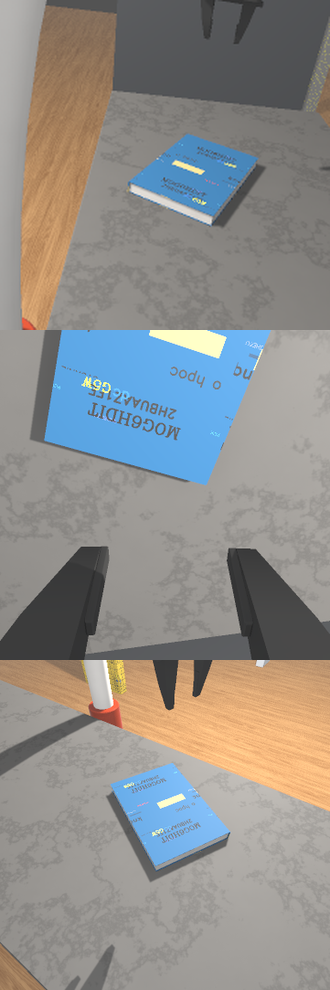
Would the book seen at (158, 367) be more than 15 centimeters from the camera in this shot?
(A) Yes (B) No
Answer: (A)
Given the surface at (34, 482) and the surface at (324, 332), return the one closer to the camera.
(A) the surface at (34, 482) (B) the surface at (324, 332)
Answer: (B)
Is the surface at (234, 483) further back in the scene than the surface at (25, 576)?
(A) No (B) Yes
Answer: (A)
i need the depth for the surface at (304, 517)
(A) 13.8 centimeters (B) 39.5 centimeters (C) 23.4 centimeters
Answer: (B)
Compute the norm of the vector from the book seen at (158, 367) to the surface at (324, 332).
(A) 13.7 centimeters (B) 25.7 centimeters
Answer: (A)
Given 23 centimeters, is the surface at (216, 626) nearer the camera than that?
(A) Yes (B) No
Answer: (B)
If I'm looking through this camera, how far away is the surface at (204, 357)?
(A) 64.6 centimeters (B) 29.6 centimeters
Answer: (B)
